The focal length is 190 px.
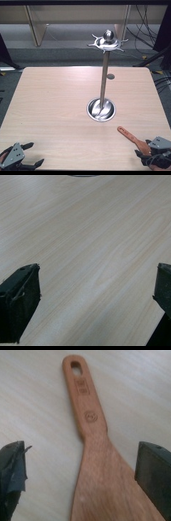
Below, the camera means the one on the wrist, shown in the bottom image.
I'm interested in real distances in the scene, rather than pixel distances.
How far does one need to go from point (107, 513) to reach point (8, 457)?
8.2 centimetres

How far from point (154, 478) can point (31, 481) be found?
3.39 inches

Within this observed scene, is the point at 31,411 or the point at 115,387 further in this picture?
the point at 115,387

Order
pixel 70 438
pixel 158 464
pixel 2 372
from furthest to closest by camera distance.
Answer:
pixel 2 372 > pixel 70 438 > pixel 158 464

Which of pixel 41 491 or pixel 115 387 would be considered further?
pixel 115 387

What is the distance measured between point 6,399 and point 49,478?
84 millimetres

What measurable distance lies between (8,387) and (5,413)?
1.17 inches

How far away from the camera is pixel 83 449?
0.153m

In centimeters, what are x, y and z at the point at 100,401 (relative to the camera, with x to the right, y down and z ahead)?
(1.3, -3.2, 17.9)

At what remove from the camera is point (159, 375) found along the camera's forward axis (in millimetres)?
208

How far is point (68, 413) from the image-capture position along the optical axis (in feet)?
0.548

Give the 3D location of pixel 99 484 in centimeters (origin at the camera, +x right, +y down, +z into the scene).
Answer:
(1.0, 3.6, 13.5)

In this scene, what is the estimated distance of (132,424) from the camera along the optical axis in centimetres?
17.3

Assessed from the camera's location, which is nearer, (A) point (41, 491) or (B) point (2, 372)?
(A) point (41, 491)

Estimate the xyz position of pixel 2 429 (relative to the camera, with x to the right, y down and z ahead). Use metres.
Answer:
(-0.070, -0.005, 0.149)

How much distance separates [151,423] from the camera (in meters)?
0.178

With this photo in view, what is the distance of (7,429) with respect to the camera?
0.150 meters

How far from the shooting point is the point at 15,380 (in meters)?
0.175

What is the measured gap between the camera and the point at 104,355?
0.687 ft

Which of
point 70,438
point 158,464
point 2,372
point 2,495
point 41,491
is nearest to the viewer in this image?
point 2,495

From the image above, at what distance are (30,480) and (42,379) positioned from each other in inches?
3.93

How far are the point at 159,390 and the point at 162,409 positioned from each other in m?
0.023

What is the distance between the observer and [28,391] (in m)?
0.171
